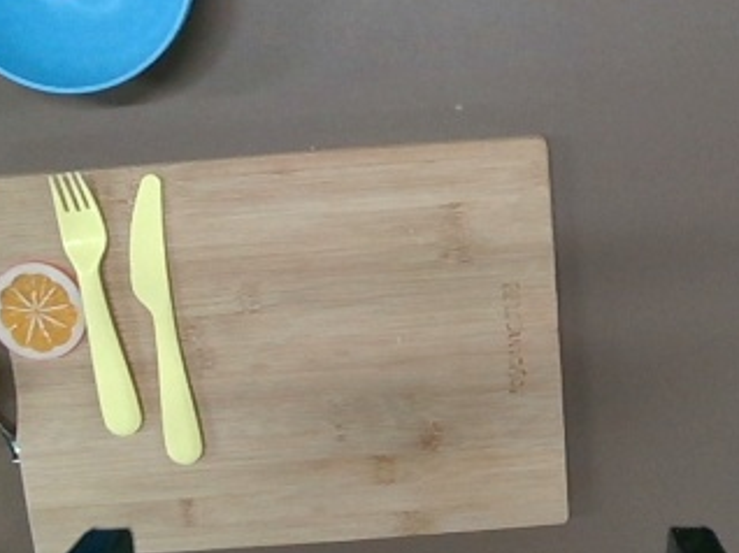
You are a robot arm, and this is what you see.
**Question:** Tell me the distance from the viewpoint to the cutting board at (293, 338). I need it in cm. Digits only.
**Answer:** 54.2

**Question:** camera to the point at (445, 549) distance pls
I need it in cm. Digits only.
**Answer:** 57.9

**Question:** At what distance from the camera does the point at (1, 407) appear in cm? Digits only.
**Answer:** 58.1

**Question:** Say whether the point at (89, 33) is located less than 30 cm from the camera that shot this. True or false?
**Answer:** False.

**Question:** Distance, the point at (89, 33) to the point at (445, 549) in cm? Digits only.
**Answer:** 37.5

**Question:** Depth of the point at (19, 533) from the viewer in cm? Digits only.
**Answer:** 60.1

